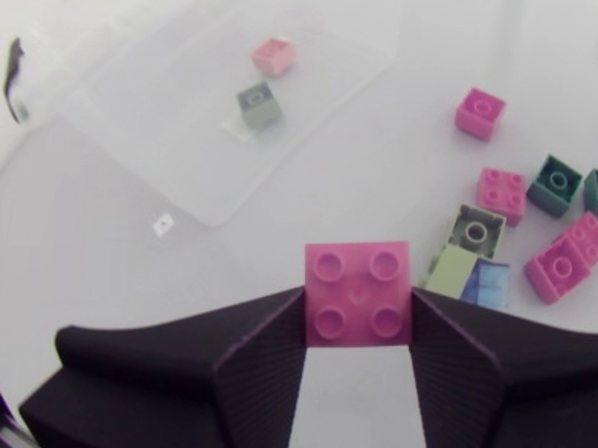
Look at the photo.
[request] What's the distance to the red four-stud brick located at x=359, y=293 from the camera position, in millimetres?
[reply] roughly 101 millimetres
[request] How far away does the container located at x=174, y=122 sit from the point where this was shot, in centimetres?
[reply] roughly 16.6 centimetres
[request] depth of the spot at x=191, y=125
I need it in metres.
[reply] roughly 0.177 metres
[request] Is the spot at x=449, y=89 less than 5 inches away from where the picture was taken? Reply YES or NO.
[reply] NO
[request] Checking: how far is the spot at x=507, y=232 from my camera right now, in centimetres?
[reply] roughly 20.1 centimetres
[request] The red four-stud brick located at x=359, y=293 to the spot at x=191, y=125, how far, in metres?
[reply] roughly 0.131 metres
